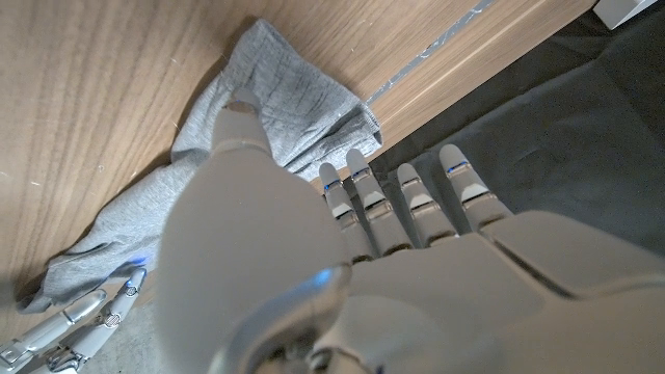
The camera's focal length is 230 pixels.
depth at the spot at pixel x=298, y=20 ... 5.8 in
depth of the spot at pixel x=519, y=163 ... 16.9 in
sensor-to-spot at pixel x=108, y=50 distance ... 4.4 in
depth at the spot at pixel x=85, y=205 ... 8.0 in
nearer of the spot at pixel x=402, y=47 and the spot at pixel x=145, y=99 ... the spot at pixel x=145, y=99
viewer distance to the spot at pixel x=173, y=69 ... 5.3 in
